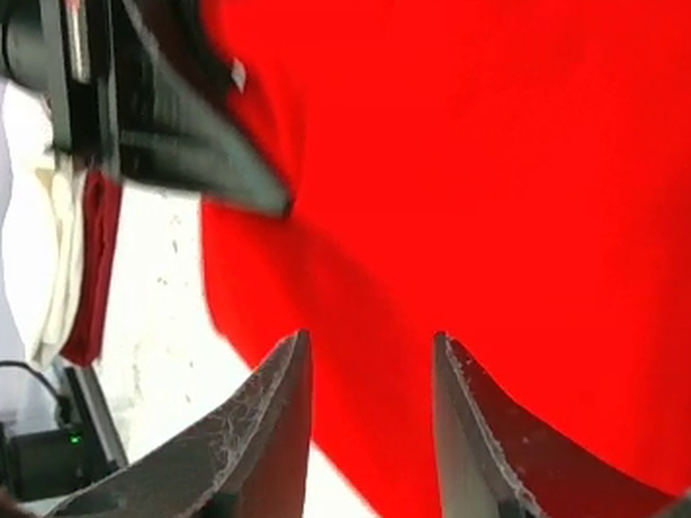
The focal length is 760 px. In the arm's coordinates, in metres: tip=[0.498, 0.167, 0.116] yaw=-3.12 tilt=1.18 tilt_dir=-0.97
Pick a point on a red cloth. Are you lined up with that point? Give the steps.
Red cloth: at (623, 172)
Spot straight below the gripper: (622, 333)
Gap right in the picture ≈ 0.002 m
Gap up in the picture ≈ 0.042 m
Picture right, in the arm's axes = (cos(yaw), sin(yaw)) = (cos(-3.12), sin(-3.12)) = (-1.000, -0.022)
Picture up, in the arm's axes = (-sin(yaw), cos(yaw)) = (0.022, -1.000)
Move = gap right * picture right + gap up * picture up = 0.002 * (-1.000, -0.022) + 0.042 * (0.022, -1.000) = (-0.001, -0.042) m
New position = tip + move = (0.498, 0.167) + (-0.001, -0.042) = (0.497, 0.125) m
Length of the move = sqrt((-0.001)^2 + (-0.042)^2) = 0.042 m
Lined up (within 0.02 m)? 0.042 >= 0.02, so no
